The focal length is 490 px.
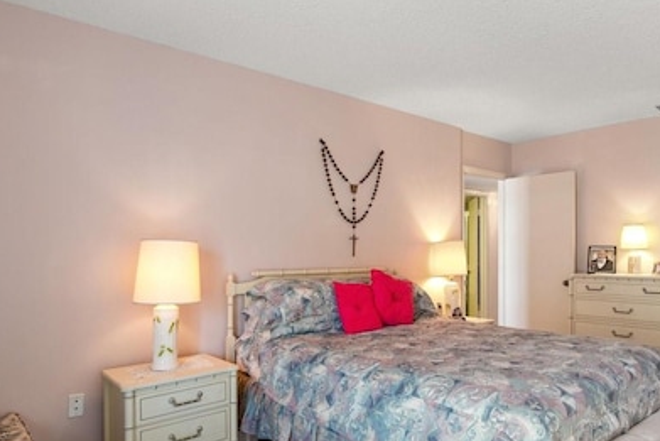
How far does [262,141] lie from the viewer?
336 cm

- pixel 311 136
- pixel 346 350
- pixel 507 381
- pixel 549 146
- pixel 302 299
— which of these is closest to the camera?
pixel 507 381

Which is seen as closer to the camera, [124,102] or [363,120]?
[124,102]

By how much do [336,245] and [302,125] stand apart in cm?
92

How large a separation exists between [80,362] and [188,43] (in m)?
1.86

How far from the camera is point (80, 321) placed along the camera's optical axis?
2.63 m

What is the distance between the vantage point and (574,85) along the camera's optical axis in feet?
11.3

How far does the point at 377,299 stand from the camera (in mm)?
3278

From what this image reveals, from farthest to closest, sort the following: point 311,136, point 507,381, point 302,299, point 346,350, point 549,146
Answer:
point 549,146 > point 311,136 > point 302,299 > point 346,350 > point 507,381

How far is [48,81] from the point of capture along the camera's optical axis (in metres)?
2.63

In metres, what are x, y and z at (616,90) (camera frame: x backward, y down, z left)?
(-3.52, -0.97, -2.15)

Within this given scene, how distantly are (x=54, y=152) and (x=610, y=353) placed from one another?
9.61ft

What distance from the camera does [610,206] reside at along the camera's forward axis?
4.46m

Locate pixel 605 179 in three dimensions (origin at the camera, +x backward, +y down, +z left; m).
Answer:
(-4.49, -0.39, -2.66)

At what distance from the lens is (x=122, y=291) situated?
2.77 meters

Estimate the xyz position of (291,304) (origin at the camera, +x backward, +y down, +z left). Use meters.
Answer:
(-2.97, 0.52, 0.23)

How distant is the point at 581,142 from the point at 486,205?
1.38 m

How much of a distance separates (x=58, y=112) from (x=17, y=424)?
1.50 metres

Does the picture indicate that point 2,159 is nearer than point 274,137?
Yes

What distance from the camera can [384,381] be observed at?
2008 millimetres

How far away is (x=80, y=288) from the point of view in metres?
2.64

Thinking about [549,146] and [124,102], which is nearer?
[124,102]

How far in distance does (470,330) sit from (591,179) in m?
2.57
